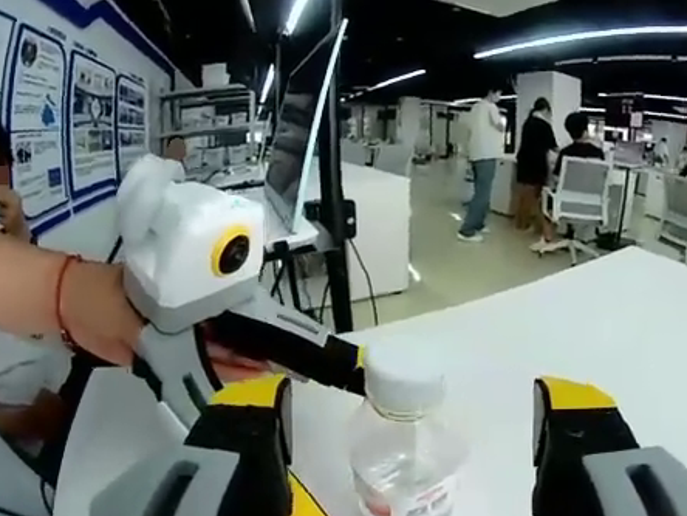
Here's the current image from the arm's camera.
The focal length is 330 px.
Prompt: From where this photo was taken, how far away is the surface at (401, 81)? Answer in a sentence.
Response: That's 4.775 m.

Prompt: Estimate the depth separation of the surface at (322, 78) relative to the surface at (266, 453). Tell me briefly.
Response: 0.256 m farther.

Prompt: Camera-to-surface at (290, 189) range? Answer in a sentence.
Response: I'd estimate 0.389 m.

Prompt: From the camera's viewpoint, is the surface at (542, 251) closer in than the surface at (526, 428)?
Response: Nope.

